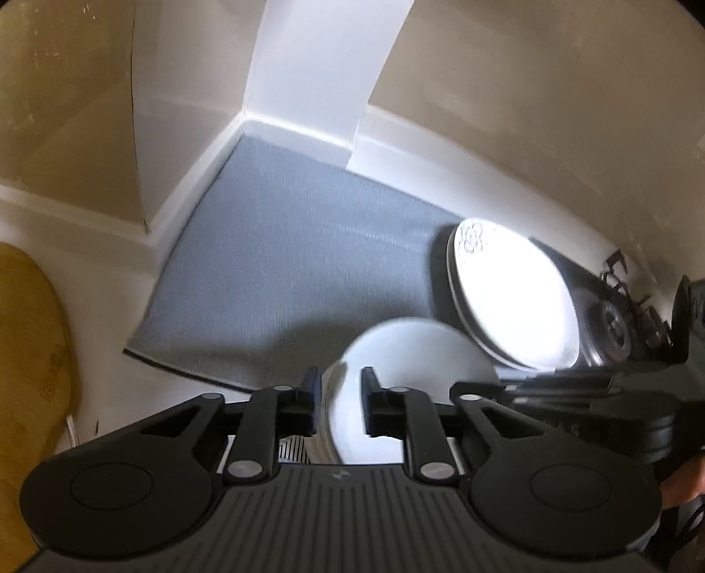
Along the camera's viewing axis, how much farther is point (225, 191) than the white table at pixel (102, 273)? Roughly is fine. Say it as you would aloud.
eight centimetres
Depth reading at point (413, 191)? Roughly is fine. Say it as you would aloud.
forty-seven centimetres
Please determine how far apart point (225, 191) and the white table at pixel (102, 273) are. Roughly is fine. Say it as you would aloud.
fifteen centimetres
At what distance from the camera does point (287, 46) appear? Roughly is fine. Say it as you would aloud.
twenty-eight centimetres
Point (146, 319) is how far from the camera? Roughly is fine. Say it as you would aloud.
twenty-four centimetres
camera-to-point (459, 193) minus camera-to-point (333, 206)? Roughly is fine. Say it as you would aloud.
thirteen centimetres
More than 20 centimetres between the camera and point (550, 70)? Reply YES or NO.
YES
